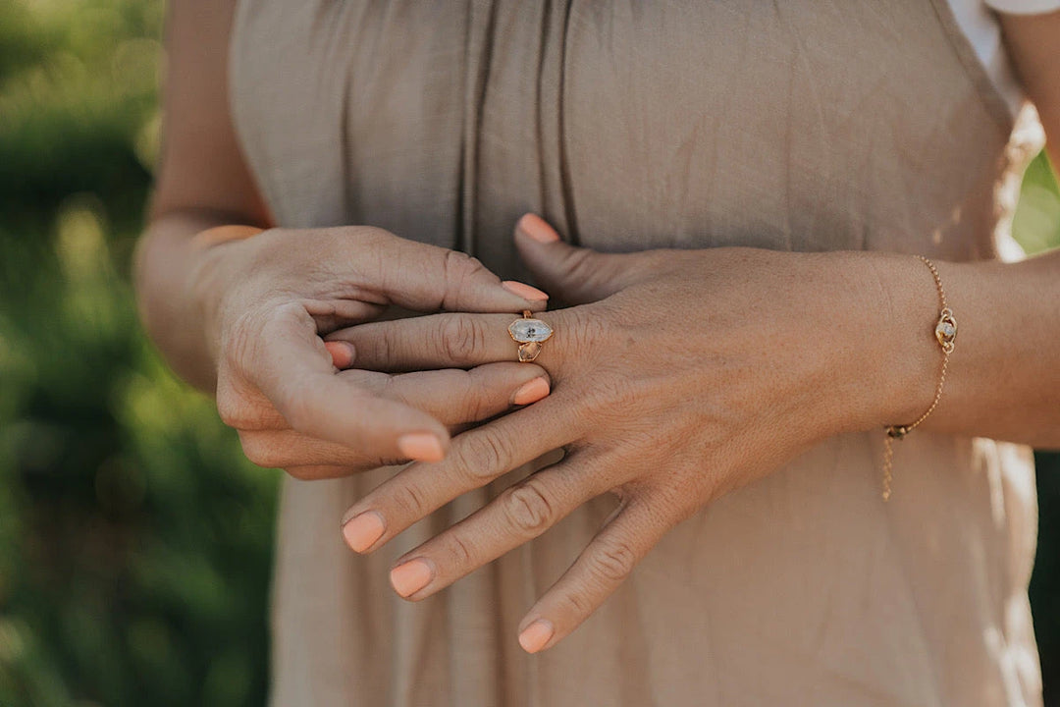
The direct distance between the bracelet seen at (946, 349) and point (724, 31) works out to 112 mm.
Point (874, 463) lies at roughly 408 mm from the camera.
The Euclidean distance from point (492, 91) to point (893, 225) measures 129 mm.
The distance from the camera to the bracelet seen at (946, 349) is 380 mm.
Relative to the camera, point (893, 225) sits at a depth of 402 mm.
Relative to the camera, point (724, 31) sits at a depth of 386 mm.
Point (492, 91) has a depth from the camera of 406 mm.
